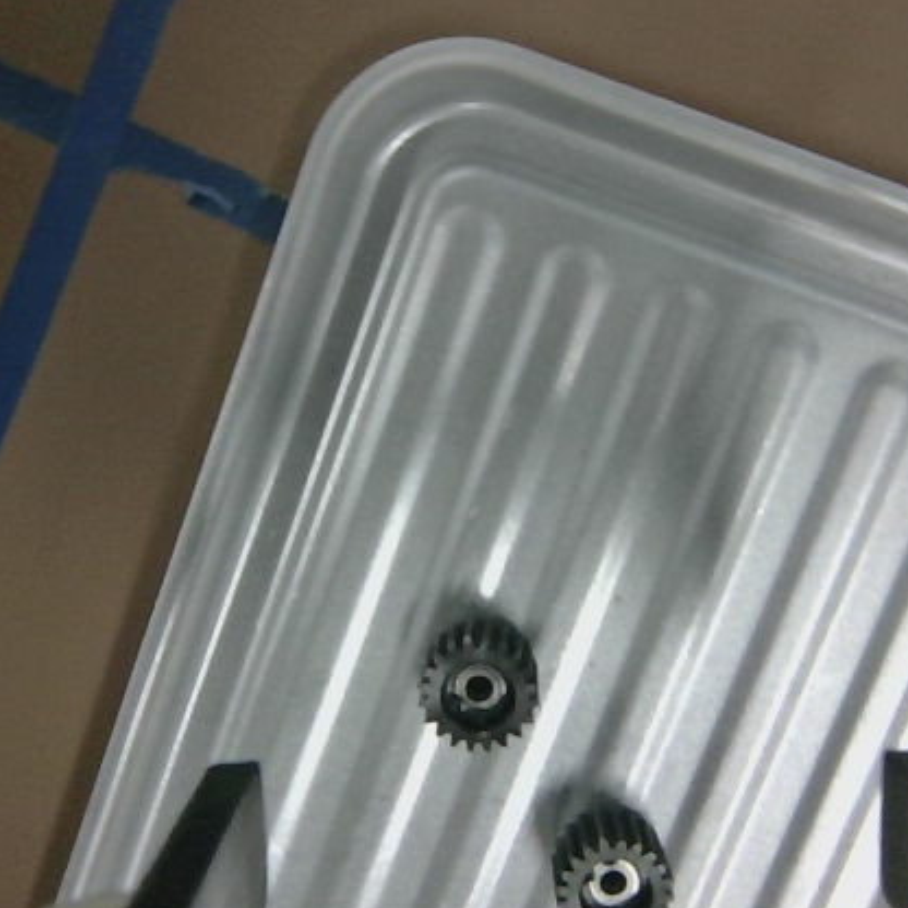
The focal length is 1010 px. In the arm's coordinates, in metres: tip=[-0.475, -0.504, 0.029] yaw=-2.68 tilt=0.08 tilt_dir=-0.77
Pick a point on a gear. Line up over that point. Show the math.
Gear: pixel (479, 693)
Spot straight below the gripper: (559, 721)
Gap right in the picture ≈ -0.015 m
Gap up in the picture ≈ 0.008 m
Picture right, in the arm's axes = (cos(yaw), sin(yaw)) = (cos(-2.68), sin(-2.68)) = (-0.895, -0.445)
Picture up, in the arm's axes = (-sin(yaw), cos(yaw)) = (0.445, -0.895)
Move = gap right · picture right + gap up · picture up = -0.015 · (-0.895, -0.445) + 0.008 · (0.445, -0.895) = (0.017, 0.000) m
New position = tip + move = (-0.475, -0.504) + (0.017, 0.000) = (-0.458, -0.504) m
Length of the move = √(0.017² + 0.000²) = 0.017 m
Lined up to begin with (within 0.02 m)? 0.017 < 0.02, so yes
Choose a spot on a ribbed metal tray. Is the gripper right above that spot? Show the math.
Ribbed metal tray: pixel (804, 452)
Spot straight below the gripper: (559, 721)
Gap right in the picture ≈ 0.045 m
Gap up in the picture ≈ 0.050 m
Picture right, in the arm's axes = (cos(yaw), sin(yaw)) = (cos(-2.68), sin(-2.68)) = (-0.895, -0.445)
Picture up, in the arm's axes = (-sin(yaw), cos(yaw)) = (0.445, -0.895)
Move = gap right · picture right + gap up · picture up = 0.045 · (-0.895, -0.445) + 0.050 · (0.445, -0.895) = (-0.018, -0.065) m
New position = tip + move = (-0.475, -0.504) + (-0.018, -0.065) = (-0.493, -0.569) m
Length of the move = √((-0.018)² + (-0.065)²) = 0.067 m
Lined up (within 0.02 m)? 0.067 ≥ 0.02, so no
